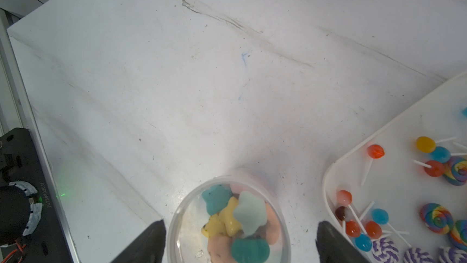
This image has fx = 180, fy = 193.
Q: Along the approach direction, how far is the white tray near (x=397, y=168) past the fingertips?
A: The fingertips would draw level with the white tray near (x=397, y=168) after a forward move of 95 mm.
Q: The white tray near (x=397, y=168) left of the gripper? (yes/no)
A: No
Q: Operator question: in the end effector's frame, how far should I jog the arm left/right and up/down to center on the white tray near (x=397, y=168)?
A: The in-plane displacement from the gripper axis to the white tray near (x=397, y=168) amounts to 167 mm to the right and 36 mm down.
